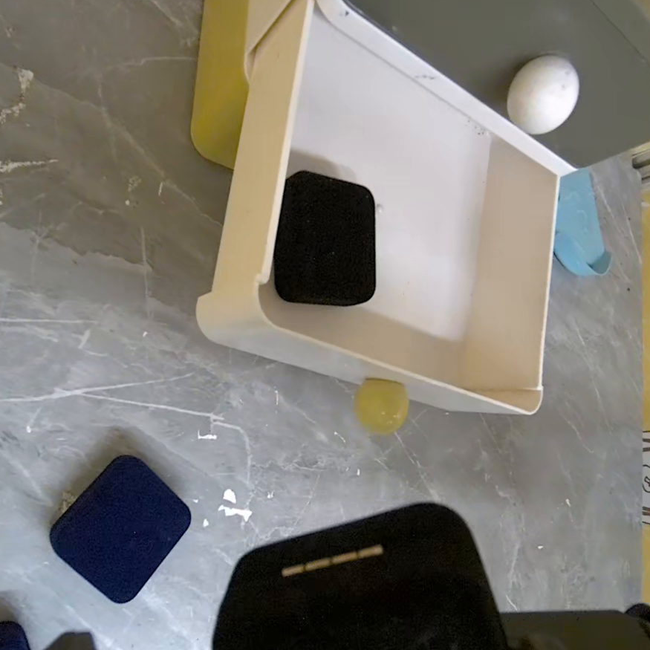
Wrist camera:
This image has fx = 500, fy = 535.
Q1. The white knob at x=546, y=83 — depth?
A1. 21.9 cm.

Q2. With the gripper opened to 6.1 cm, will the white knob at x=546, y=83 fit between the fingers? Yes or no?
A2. Yes.

